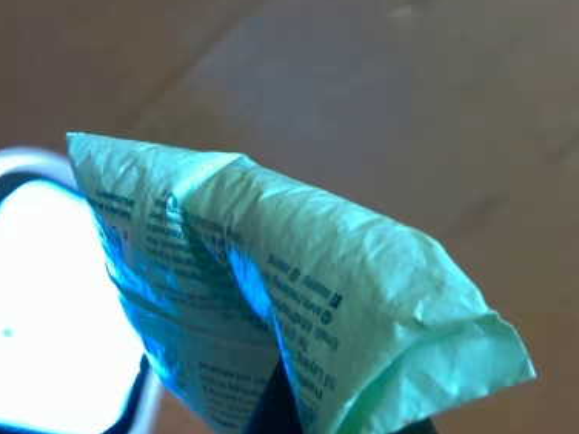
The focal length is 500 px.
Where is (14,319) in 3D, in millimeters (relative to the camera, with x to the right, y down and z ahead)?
(-84, 31, 168)

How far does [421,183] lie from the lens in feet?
0.800

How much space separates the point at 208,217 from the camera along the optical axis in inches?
3.80

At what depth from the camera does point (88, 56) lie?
0.255 m

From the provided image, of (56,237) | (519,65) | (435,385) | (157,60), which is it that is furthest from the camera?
(157,60)

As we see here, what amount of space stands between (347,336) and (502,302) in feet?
0.724

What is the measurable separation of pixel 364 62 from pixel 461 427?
0.225 metres

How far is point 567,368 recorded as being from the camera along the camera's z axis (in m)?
0.268

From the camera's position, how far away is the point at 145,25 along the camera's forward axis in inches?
9.55

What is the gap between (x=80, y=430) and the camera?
0.168 m

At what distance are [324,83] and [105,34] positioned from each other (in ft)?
0.354

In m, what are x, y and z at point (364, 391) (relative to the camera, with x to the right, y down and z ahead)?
(0.010, 0.024, 0.068)

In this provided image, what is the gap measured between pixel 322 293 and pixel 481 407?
263 millimetres

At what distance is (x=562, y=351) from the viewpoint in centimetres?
26.4

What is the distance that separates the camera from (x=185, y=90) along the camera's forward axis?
0.252 metres

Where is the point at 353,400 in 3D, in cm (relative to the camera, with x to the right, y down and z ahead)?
(0.9, 2.5, 6.7)

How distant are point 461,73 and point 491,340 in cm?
17.7

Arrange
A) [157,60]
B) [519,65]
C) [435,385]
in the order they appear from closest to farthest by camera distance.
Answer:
1. [435,385]
2. [519,65]
3. [157,60]

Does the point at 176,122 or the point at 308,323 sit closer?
the point at 308,323

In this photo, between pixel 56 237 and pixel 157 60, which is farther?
pixel 157 60

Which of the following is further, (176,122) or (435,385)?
(176,122)

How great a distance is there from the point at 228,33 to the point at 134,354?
14.5 centimetres

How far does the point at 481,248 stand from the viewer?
25.0cm
